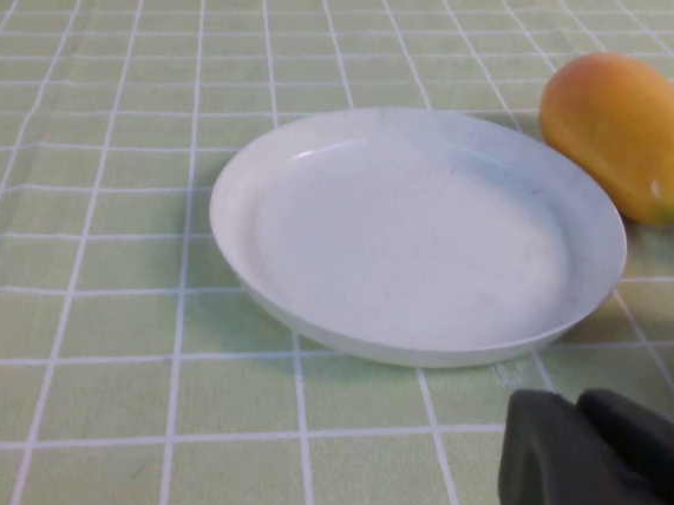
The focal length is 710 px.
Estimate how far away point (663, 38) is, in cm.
53.9
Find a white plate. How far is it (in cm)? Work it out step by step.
Location: (308, 301)
Edges: (213, 231), (626, 245)
Span in the image = sqrt((626 - 213)^2 + (245 - 231)^2) = 413 px
True span: about 17.9 cm
Depth = focal length * true span / span in the image = 710 * 17.9 / 413 = 30.8 cm
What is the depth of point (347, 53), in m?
0.50
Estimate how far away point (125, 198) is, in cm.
36.6
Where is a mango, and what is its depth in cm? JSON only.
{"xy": [615, 131], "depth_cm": 34.6}
